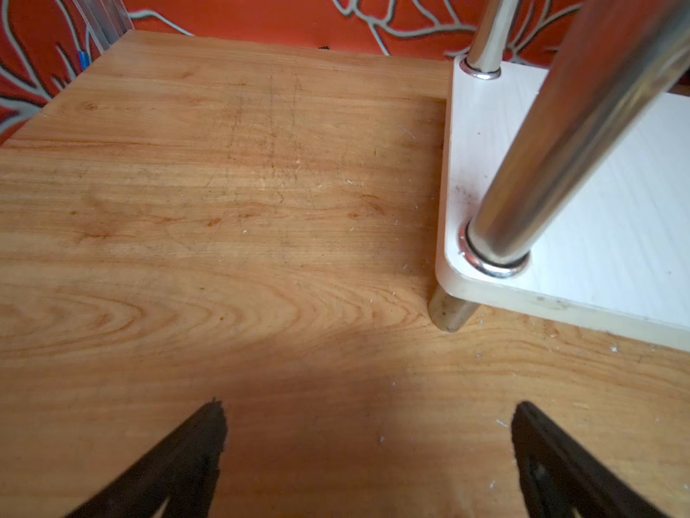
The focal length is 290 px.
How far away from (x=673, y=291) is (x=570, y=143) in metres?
0.089

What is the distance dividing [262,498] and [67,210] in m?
0.211

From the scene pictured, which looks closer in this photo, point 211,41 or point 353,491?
point 353,491

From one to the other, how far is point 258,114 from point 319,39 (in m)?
0.173

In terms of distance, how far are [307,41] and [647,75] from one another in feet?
1.321

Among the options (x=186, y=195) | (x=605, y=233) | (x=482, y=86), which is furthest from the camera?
(x=186, y=195)

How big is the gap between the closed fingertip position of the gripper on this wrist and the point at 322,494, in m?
0.057

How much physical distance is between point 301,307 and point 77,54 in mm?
404

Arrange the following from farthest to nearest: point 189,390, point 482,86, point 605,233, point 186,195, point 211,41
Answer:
point 211,41 > point 186,195 > point 482,86 > point 189,390 > point 605,233

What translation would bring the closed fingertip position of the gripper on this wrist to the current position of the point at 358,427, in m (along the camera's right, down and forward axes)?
(0.000, 0.027, 0.044)

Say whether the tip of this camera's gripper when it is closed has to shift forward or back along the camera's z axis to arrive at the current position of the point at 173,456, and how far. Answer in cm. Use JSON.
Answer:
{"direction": "back", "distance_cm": 1.9}

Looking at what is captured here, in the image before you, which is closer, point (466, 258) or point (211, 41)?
point (466, 258)

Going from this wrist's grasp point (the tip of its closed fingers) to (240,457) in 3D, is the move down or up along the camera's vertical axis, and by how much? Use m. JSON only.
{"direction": "down", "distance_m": 0.034}

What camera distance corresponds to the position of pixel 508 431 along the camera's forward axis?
13.9 cm

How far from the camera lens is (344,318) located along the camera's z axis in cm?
16.9

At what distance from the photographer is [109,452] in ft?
0.440

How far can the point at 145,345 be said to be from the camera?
6.26 inches

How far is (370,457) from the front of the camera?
13.4 cm

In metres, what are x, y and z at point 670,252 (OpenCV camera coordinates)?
(0.143, -0.003, 0.117)

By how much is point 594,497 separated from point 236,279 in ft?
0.569

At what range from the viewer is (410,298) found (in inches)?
6.95

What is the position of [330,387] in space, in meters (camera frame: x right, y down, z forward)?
(-0.007, 0.061, 0.149)

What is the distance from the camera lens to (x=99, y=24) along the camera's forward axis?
35.0cm

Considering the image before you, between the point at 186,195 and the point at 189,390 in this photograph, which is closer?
the point at 189,390

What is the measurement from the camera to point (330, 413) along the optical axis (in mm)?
143

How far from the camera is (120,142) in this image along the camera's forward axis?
0.246 metres

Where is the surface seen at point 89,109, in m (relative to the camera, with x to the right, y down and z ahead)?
(-0.226, -0.124, 0.269)
